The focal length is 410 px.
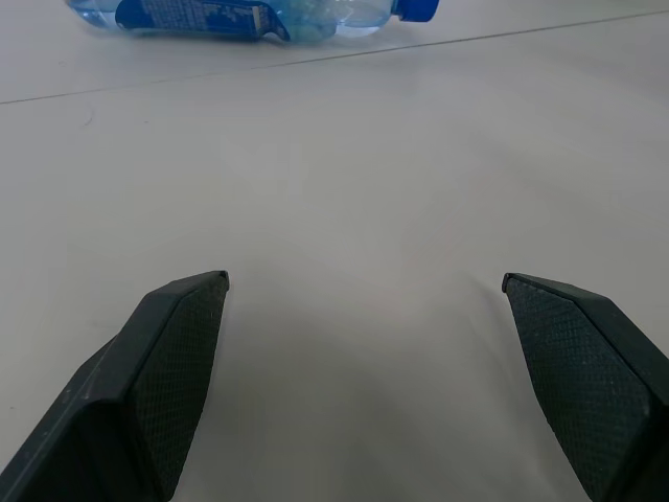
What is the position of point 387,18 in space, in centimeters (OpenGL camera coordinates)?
(3.3, 14.6, -25.4)

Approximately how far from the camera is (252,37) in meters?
0.264

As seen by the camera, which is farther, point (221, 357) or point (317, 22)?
point (317, 22)

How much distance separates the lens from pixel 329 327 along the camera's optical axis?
111 millimetres

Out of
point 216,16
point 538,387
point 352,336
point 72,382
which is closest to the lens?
point 72,382

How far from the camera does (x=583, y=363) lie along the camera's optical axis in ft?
0.230

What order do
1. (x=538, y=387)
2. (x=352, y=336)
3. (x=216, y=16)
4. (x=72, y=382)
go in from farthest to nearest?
(x=216, y=16) > (x=352, y=336) > (x=538, y=387) > (x=72, y=382)

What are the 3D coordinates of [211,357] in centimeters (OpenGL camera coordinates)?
(-2.6, -2.2, -8.7)

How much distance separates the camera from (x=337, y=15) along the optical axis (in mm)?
251

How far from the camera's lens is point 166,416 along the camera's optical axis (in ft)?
0.217

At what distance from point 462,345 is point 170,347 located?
0.072 m

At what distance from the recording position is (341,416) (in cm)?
9.4

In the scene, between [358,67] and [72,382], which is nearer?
[72,382]

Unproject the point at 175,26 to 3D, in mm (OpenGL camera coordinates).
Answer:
(-97, 137, -247)

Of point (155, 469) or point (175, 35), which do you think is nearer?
point (155, 469)

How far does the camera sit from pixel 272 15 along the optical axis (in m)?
0.241

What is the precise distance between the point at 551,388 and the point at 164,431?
2.78 inches

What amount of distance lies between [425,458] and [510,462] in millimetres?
18

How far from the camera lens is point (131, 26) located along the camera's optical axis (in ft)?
0.817

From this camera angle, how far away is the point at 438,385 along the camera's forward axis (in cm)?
10.1

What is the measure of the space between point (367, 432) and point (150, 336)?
5.3 centimetres

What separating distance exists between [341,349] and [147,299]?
0.050 meters

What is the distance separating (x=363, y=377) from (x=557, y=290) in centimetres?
4.8
